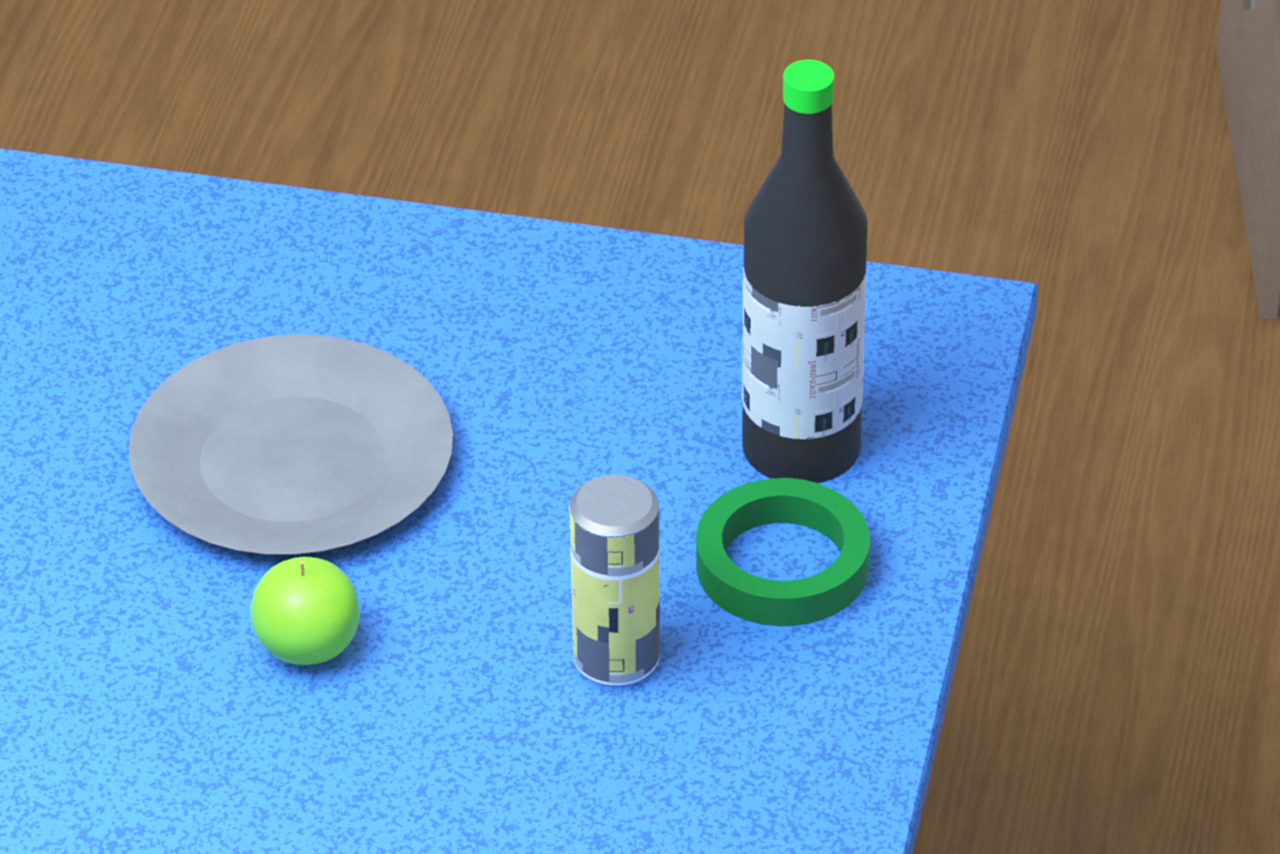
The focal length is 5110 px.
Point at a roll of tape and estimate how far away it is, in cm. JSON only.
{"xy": [782, 594], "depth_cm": 313.0}
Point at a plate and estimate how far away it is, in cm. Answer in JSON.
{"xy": [290, 444], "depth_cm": 326.2}
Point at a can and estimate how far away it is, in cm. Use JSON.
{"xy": [615, 579], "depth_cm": 304.0}
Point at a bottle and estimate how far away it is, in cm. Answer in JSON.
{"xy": [804, 298], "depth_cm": 313.1}
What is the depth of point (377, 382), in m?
3.29
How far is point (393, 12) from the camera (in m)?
4.60
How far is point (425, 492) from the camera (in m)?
3.21
